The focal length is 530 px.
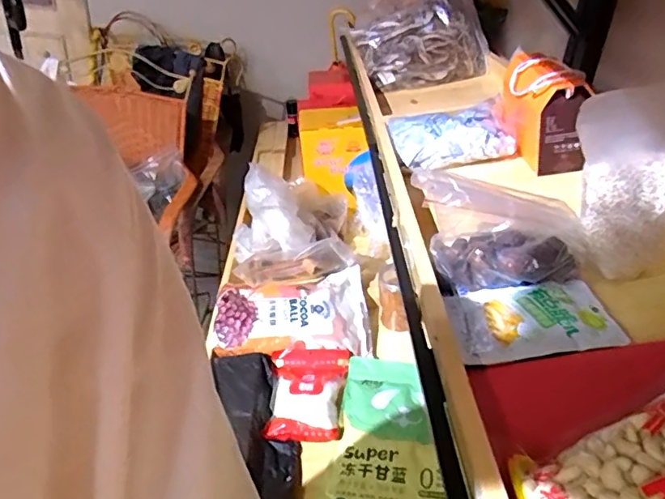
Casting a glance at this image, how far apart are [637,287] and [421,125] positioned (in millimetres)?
441

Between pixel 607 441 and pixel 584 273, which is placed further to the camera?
pixel 584 273

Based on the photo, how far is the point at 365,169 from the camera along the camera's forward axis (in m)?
1.40

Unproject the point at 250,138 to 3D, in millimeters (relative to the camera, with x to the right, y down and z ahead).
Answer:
(-327, -449, 2169)

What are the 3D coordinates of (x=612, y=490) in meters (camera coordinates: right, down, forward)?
(0.167, 0.144, 0.308)

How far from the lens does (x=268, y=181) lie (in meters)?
1.21

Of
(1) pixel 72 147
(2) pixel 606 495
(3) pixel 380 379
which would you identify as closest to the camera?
(1) pixel 72 147

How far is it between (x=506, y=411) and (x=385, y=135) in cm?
59.4

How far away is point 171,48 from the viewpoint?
6.314ft

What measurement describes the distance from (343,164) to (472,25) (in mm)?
468

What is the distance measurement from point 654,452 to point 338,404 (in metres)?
0.67

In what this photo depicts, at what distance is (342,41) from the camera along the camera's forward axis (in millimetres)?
1972

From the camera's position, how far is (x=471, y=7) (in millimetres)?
1258

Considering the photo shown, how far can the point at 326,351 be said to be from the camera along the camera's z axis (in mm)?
1028

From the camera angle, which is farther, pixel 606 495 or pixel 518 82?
pixel 518 82

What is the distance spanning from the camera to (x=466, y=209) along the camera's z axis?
542 millimetres

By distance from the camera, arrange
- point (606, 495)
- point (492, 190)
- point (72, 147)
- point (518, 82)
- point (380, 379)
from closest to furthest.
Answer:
point (72, 147) < point (606, 495) < point (492, 190) < point (518, 82) < point (380, 379)

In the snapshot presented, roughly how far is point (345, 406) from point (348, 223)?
0.62 metres

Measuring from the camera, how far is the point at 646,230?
52.3 centimetres

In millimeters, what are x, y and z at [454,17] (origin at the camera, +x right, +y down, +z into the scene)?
(286, -541, 1224)

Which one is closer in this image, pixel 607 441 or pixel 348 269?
pixel 607 441

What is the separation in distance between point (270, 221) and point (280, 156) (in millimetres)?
682

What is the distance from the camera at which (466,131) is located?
0.86 metres
